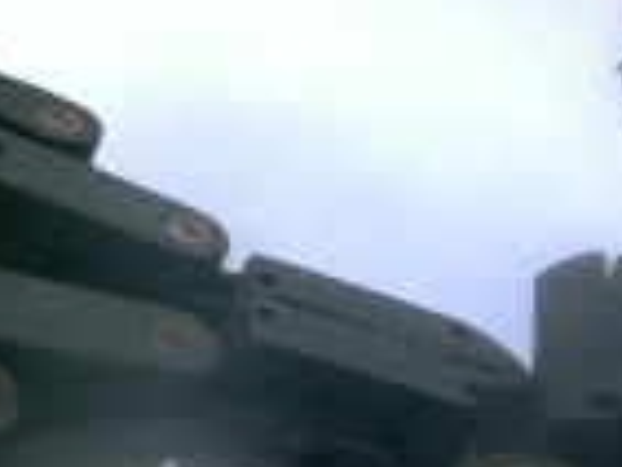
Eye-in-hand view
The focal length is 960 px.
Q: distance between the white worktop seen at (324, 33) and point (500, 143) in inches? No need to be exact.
3
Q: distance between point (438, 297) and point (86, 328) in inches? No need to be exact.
4
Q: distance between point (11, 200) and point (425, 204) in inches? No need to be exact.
5
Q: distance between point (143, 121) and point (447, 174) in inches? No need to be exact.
3
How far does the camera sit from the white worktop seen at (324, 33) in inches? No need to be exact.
12
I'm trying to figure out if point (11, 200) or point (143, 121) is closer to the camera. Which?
point (11, 200)
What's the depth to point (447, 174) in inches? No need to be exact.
9
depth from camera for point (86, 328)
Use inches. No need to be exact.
4
